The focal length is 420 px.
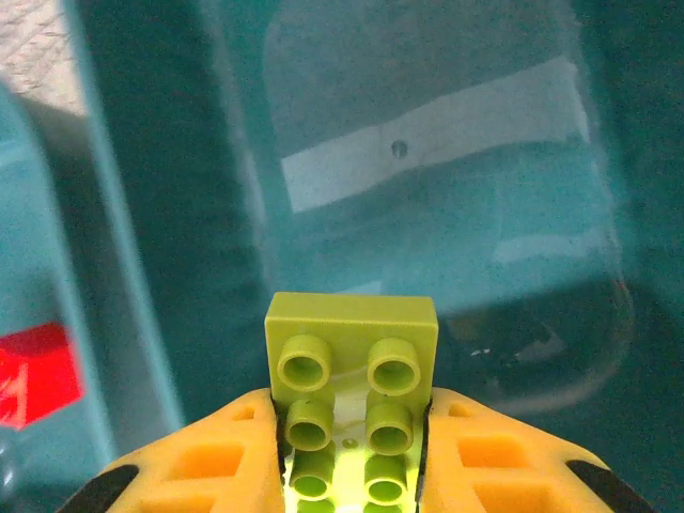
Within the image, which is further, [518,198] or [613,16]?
[518,198]

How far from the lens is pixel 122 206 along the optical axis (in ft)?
0.413

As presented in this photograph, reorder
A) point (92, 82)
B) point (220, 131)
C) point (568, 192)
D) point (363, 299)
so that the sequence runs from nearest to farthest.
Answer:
point (363, 299) < point (92, 82) < point (568, 192) < point (220, 131)

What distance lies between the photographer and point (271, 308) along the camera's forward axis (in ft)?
0.270

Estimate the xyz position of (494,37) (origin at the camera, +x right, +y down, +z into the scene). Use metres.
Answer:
(0.054, -0.080, 0.151)

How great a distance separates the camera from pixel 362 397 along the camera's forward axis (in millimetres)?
84

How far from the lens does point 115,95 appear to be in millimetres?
131

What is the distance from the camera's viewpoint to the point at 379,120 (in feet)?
0.540

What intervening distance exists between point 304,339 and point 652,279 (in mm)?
121

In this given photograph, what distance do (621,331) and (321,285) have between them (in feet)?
0.373

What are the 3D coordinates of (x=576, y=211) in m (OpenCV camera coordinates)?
(0.083, -0.016, 0.149)

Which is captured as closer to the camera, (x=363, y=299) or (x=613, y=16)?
(x=363, y=299)

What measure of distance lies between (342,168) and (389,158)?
0.064 ft

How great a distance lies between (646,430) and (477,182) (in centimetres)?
9.6

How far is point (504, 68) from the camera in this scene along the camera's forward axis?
0.495 feet

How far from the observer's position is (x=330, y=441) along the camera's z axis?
89 millimetres

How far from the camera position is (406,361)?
7.5cm

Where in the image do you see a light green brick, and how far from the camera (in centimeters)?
[352,340], 7.9 centimeters
